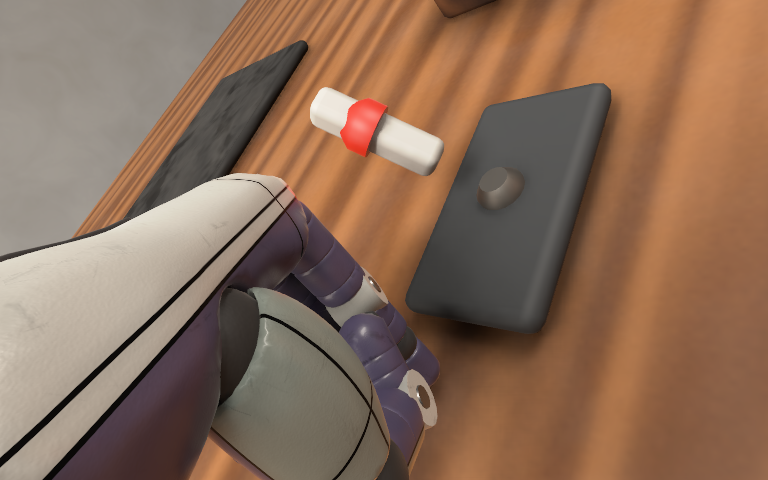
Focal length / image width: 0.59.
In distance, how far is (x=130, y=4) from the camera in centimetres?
357.7

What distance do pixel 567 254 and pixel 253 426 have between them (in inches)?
5.23

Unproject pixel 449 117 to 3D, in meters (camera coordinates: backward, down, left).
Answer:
(-0.269, -0.071, -0.038)

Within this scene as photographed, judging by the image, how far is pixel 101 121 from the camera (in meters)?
3.464

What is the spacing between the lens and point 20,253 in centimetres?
7.1

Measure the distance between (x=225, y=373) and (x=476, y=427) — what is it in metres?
0.108

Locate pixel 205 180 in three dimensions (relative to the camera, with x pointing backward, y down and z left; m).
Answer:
(-0.439, -0.056, 0.169)

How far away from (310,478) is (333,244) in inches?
2.77

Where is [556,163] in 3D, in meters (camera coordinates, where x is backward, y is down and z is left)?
(-0.175, -0.029, -0.065)

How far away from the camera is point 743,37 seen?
0.576 ft

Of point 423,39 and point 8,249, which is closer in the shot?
point 423,39

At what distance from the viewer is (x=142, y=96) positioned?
3.655m

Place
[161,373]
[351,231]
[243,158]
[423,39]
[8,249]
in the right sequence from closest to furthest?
[161,373]
[351,231]
[423,39]
[243,158]
[8,249]

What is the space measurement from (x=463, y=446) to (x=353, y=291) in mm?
67

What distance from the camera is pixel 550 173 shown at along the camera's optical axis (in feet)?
0.572

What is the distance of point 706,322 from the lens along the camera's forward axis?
0.435 ft

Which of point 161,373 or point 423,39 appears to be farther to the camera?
point 423,39

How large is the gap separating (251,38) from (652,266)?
722 millimetres

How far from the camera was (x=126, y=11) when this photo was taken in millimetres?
3559

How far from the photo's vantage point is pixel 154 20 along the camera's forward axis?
12.140 ft

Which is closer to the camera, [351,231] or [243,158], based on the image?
[351,231]

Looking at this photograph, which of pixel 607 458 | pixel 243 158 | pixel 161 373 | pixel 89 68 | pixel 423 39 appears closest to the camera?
pixel 161 373

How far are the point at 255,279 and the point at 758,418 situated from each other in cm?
12.6
